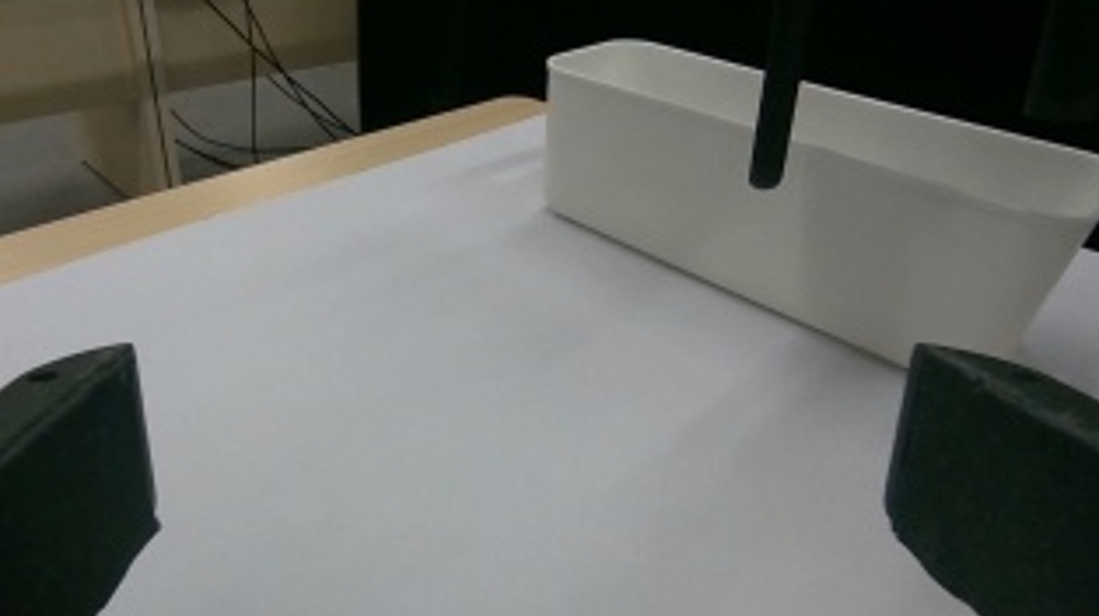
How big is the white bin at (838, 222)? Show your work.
Real span ≈ 26.0 cm
Edge pixels: (546, 146), (1062, 275)
Apparent span = √((1062 - 546)² + (275 - 146)²) = 532 px
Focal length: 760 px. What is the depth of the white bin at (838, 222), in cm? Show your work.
Depth = focal length × real span / apparent span = 760 × 26.0 / 532 = 37.1 cm
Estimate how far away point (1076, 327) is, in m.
0.418
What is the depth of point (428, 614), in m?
0.246
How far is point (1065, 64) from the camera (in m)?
0.245
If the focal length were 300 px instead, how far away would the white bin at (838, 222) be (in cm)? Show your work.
Depth = focal length × real span / apparent span = 300 × 26.0 / 532 = 14.7 cm
